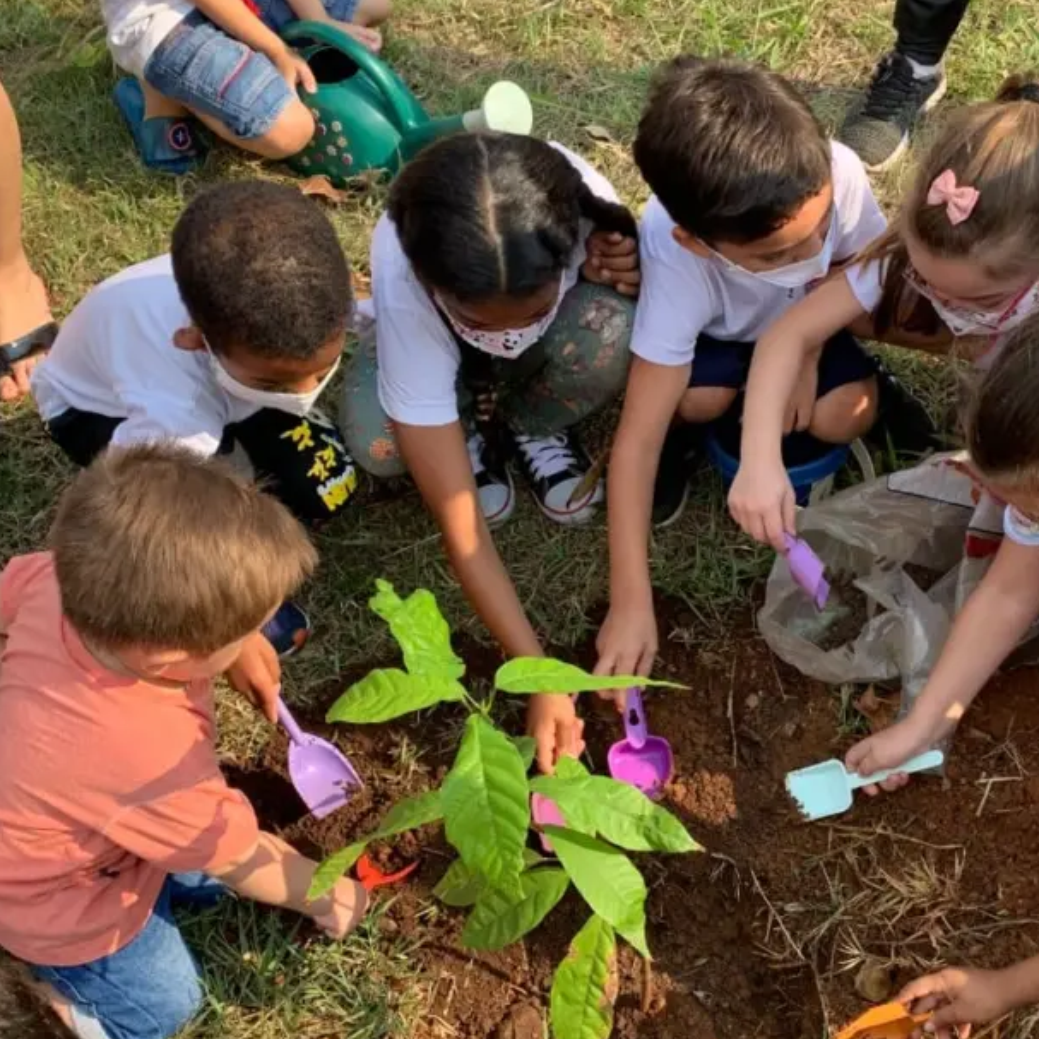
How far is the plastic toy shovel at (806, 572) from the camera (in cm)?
254.7
